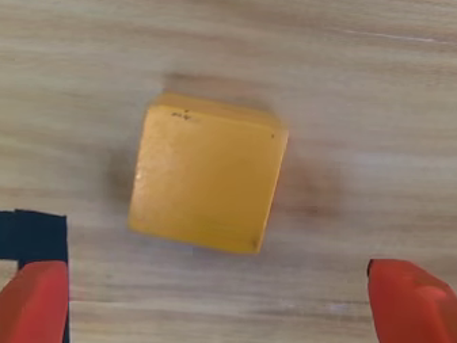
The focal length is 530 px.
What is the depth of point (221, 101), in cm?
18.2
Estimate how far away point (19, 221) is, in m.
0.200
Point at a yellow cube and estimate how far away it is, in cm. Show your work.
Position in the image: (212, 155)
Endpoints: (138, 159), (274, 187)
Span in the image = √((274 - 138)² + (187 - 159)²) = 139 px
Actual span ≈ 3.9 cm
Distance = focal length × actual span / span in the image = 530 × 3.9 / 139 = 14.9 cm
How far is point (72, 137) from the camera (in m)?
0.188
